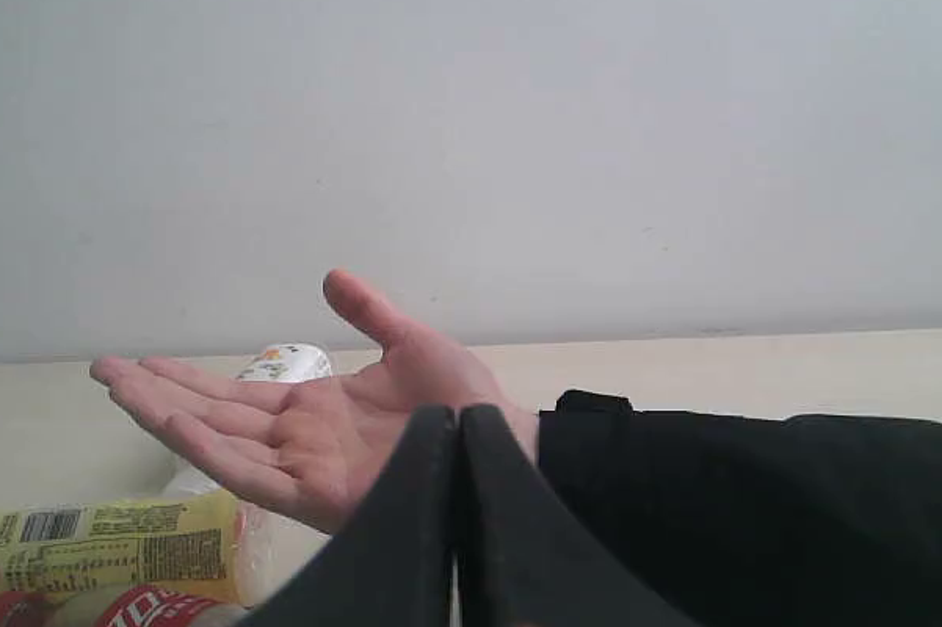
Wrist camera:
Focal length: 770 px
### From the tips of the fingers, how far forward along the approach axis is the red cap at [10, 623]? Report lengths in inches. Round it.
approx. 8 in

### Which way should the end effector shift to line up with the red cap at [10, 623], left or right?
left

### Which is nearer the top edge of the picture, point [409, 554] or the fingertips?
the fingertips

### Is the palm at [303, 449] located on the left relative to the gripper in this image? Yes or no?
yes

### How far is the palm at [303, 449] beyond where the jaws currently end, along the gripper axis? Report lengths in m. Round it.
approx. 0.14 m

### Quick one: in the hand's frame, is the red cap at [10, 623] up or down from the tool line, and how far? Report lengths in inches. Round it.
down: 9 in

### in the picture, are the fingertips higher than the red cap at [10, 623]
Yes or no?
yes

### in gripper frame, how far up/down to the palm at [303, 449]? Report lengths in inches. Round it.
down: 4 in

